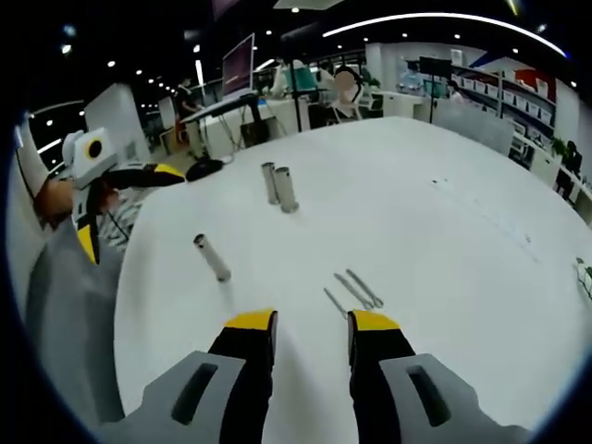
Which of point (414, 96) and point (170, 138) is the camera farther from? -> point (170, 138)
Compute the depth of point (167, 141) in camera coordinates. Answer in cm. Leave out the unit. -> 371.8
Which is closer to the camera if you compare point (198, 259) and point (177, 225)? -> point (198, 259)
